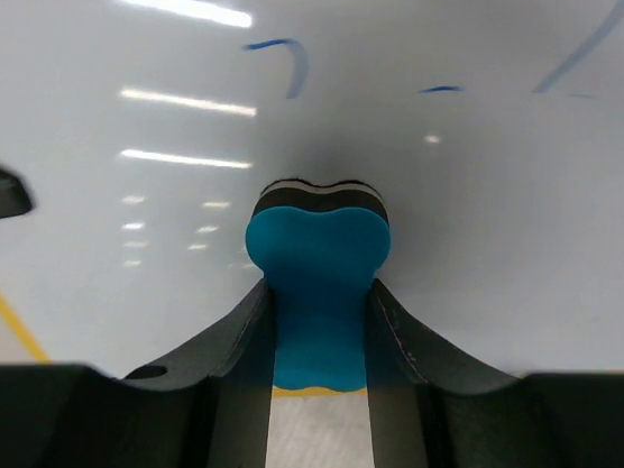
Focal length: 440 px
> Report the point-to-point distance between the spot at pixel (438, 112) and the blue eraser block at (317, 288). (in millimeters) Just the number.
67
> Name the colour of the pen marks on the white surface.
Blue
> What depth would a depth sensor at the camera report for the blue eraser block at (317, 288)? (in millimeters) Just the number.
140
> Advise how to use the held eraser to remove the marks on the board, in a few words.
Press the felt side flat and wipe
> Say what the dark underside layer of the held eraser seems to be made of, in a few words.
Felt or foam
